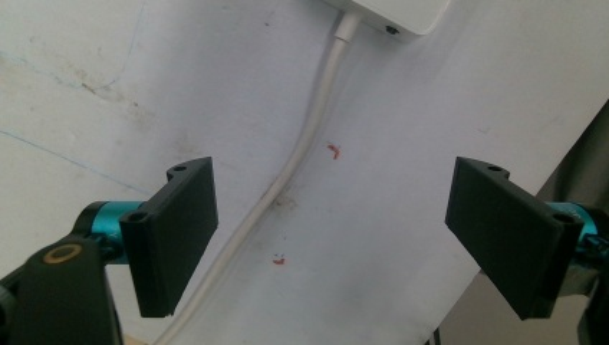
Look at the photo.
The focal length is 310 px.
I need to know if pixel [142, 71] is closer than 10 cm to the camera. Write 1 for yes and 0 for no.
0
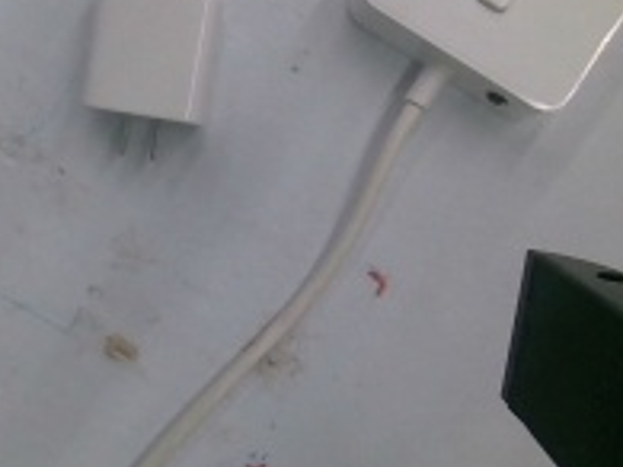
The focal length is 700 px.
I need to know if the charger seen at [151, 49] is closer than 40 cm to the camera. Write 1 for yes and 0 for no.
1
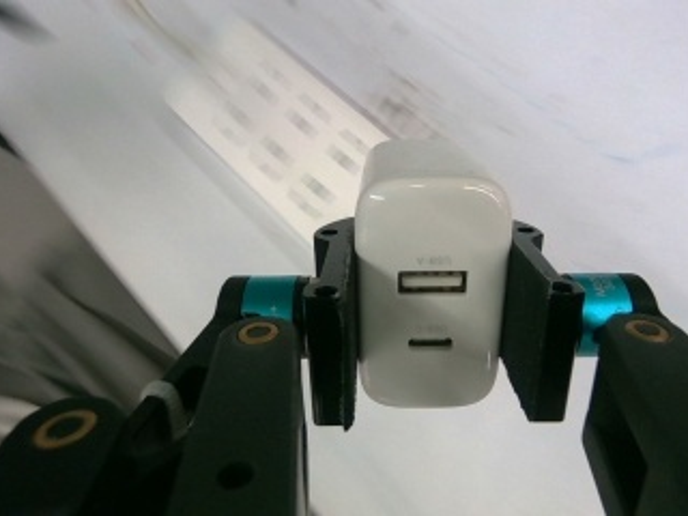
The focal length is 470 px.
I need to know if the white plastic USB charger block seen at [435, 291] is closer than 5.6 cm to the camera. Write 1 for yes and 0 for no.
0
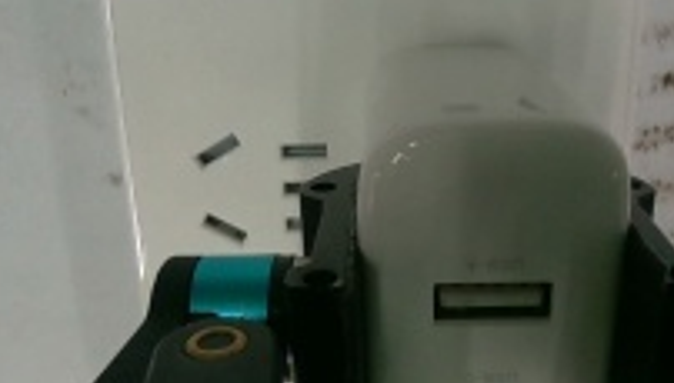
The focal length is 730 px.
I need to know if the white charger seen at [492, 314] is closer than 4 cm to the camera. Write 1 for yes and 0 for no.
0
